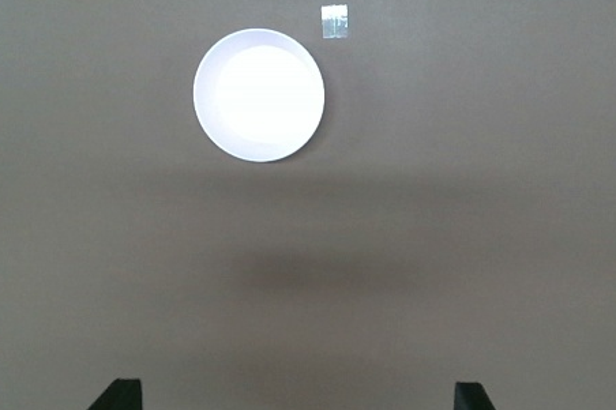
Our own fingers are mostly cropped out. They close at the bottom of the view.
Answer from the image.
fingertip distance (the small tape square) (centimetres) ... 40.7
